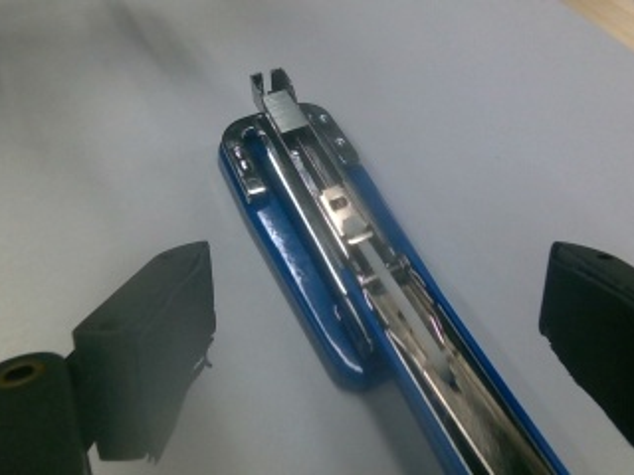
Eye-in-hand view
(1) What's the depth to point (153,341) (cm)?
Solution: 6.9 cm
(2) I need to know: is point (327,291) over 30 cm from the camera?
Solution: no
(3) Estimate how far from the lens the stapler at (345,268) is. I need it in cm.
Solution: 14.4 cm
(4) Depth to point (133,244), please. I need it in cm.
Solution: 18.4 cm
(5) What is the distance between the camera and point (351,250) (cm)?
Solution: 14.6 cm
